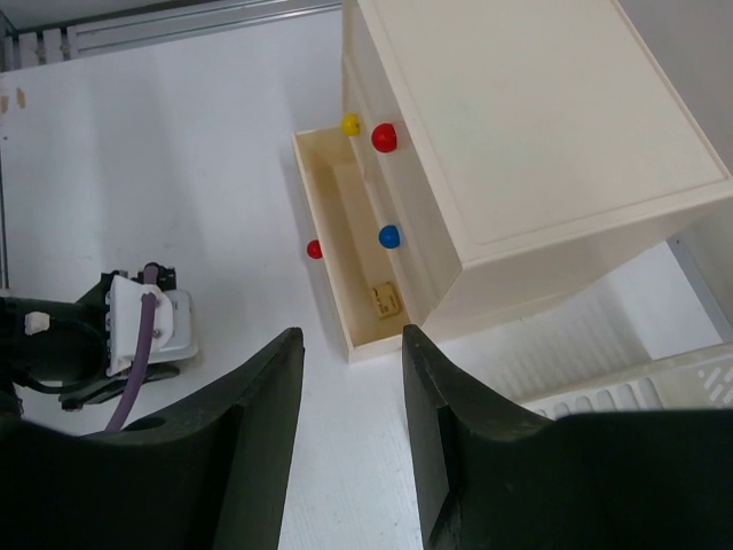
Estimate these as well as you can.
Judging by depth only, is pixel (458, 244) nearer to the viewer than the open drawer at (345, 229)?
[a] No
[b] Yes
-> [b]
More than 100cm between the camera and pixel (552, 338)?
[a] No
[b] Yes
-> [a]
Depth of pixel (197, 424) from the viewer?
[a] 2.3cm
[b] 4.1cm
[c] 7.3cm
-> [c]
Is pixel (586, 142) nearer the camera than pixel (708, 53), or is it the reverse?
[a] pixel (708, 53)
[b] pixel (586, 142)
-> [b]
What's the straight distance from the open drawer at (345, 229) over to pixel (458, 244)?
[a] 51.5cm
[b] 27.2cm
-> [b]
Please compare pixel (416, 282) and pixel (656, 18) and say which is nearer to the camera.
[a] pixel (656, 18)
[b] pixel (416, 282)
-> [b]
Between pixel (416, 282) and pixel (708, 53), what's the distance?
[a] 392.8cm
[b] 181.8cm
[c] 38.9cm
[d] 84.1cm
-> [c]
